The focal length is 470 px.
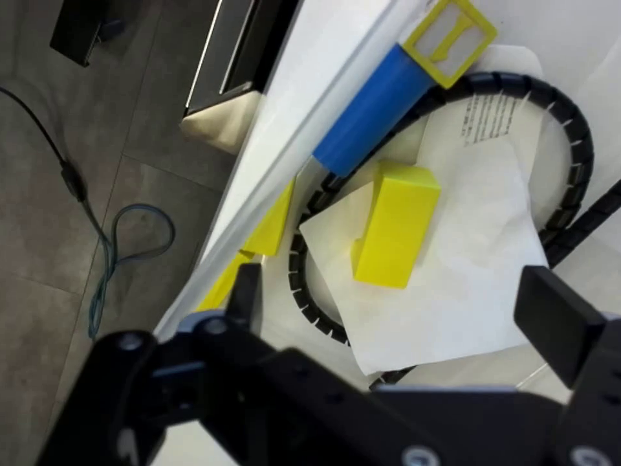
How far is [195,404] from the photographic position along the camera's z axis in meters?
0.12

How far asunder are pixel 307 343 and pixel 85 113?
39.73 inches

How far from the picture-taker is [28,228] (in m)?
1.25

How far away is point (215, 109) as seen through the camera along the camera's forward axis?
294 mm

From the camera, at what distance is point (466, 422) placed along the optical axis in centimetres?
8.8

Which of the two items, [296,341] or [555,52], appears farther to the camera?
[296,341]

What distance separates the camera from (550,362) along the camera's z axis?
0.465 feet

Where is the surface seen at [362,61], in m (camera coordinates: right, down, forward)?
(0.015, -0.051, 0.141)

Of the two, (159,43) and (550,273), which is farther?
(159,43)

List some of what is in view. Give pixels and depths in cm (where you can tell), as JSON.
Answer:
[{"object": "black spiral cable ring", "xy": [581, 155]}, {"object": "small bright yellow block", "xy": [397, 226], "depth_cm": 24.9}]

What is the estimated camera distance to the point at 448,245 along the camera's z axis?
0.28m

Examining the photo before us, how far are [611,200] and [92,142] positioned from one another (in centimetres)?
114.0

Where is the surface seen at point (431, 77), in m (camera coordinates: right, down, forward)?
(0.054, -0.070, 0.214)

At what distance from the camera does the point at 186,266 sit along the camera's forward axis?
133.8 cm

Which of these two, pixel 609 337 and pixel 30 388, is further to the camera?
pixel 30 388

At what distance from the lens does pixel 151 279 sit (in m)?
1.35

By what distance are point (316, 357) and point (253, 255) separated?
10.1 cm

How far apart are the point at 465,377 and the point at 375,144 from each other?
201 mm
